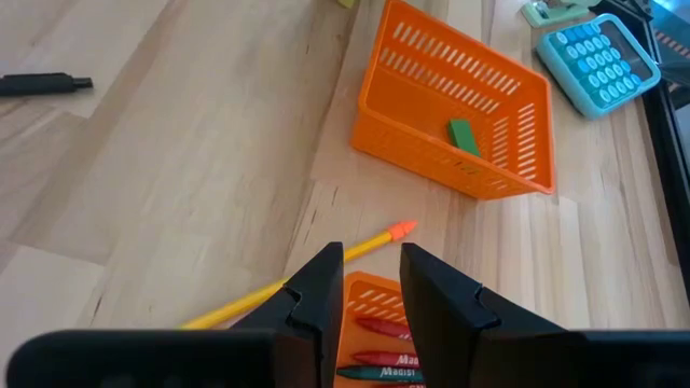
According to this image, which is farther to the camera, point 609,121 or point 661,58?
point 661,58

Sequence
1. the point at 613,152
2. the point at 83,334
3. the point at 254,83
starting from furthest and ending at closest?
the point at 613,152 → the point at 254,83 → the point at 83,334

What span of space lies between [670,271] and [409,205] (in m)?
0.295

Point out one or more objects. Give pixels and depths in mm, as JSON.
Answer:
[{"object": "green eraser", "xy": [464, 137], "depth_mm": 301}]

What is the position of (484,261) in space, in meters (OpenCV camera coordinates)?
(0.110, 0.050, 0.272)

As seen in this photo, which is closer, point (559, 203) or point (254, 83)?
point (254, 83)

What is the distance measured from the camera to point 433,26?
10.60 inches

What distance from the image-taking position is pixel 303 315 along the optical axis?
6.3 cm

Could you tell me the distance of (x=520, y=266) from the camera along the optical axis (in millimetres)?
283

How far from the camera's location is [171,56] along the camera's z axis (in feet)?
0.799

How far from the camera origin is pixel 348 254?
229mm

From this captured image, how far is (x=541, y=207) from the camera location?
12.41 inches

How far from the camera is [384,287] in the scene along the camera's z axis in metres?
0.175

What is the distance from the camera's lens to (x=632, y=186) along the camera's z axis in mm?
376

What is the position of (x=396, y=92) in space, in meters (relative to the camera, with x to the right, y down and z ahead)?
(0.046, -0.090, 0.302)

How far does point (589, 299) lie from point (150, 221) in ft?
1.121

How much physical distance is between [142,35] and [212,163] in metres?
0.107

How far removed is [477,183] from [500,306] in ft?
0.688
